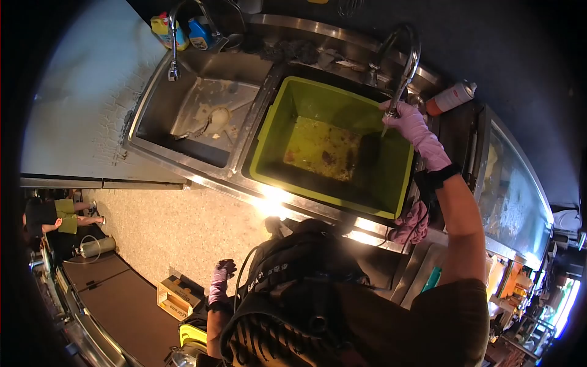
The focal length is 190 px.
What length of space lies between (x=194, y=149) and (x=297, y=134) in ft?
1.587

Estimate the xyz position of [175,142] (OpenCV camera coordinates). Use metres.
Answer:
(-0.637, -0.222, 0.731)

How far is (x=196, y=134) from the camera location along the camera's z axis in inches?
29.15

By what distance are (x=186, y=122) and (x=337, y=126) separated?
2.338 ft

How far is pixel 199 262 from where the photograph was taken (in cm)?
119.2

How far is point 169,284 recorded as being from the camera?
1.033m

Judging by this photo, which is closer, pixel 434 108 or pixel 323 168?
pixel 434 108

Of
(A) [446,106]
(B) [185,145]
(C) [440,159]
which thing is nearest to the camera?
(C) [440,159]

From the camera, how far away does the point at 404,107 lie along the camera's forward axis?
340mm

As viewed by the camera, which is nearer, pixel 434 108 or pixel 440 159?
pixel 440 159

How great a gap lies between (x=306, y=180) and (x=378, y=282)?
0.518 metres

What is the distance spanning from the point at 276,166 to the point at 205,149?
34.8 centimetres

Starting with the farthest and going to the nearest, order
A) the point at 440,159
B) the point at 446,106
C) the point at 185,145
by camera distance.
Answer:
1. the point at 185,145
2. the point at 446,106
3. the point at 440,159

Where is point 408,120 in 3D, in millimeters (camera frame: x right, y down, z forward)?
(209, -141, 333)

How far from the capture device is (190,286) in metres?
1.170

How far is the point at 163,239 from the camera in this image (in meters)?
1.192

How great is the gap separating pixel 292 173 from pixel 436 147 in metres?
0.566

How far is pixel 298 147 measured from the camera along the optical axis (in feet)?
2.488

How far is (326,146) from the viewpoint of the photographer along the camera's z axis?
29.84 inches

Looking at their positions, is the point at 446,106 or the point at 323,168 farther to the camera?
the point at 323,168

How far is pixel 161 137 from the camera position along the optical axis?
28.17 inches

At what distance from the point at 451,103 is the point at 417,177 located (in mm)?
343

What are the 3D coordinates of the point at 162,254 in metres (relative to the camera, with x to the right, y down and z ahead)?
(-1.230, 0.560, 1.175)
